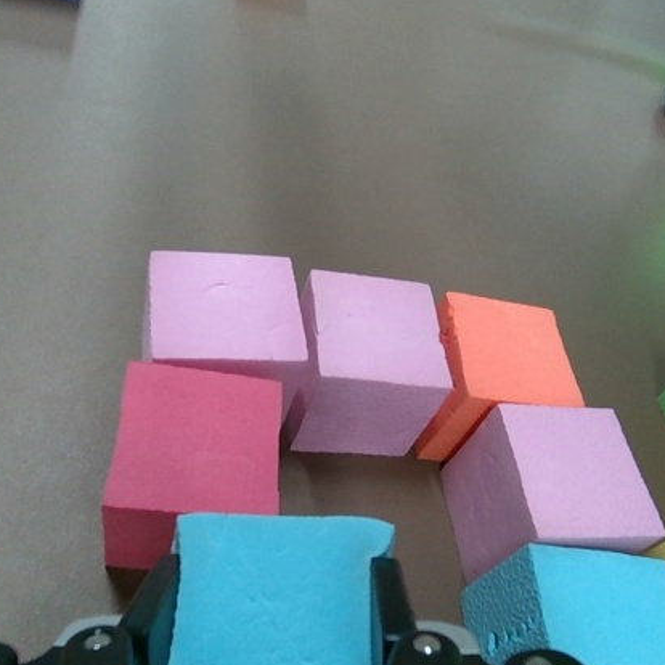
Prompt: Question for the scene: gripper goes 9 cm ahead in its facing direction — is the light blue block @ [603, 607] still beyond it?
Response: no

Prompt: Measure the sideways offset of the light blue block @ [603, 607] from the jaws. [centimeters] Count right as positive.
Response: 11.3

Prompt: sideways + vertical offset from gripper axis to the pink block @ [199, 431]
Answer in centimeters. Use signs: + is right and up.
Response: -3.1, 3.7

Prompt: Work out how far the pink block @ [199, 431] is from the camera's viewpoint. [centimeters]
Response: 22.2

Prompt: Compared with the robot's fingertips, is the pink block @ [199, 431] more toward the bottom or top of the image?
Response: top

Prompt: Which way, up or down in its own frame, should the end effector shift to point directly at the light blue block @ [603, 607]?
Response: down

